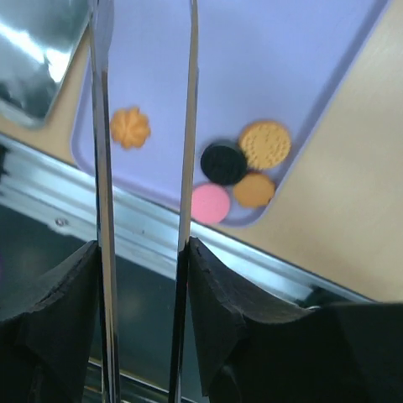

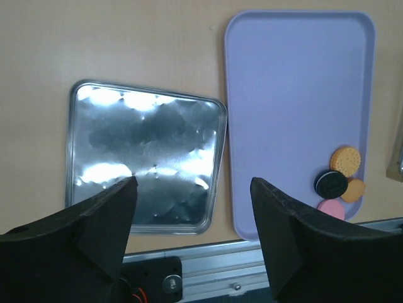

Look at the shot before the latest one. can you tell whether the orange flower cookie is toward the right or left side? left
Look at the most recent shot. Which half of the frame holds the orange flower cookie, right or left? right
